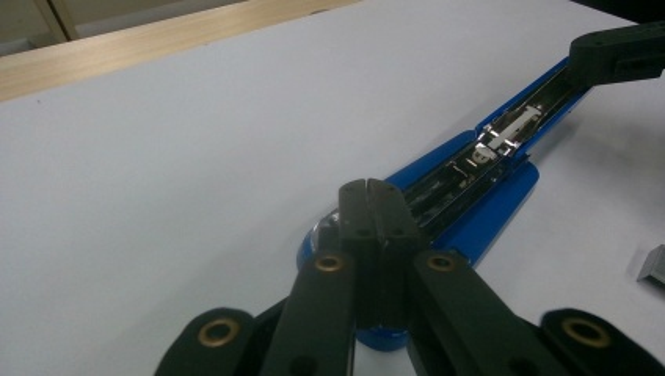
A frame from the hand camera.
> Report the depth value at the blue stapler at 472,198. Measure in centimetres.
14.4 centimetres
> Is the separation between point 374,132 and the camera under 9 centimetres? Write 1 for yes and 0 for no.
0
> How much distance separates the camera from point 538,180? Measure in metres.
0.191 metres
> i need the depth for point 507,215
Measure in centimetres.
16.0 centimetres
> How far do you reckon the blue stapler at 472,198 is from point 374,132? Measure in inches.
3.1 inches
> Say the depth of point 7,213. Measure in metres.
0.145 metres
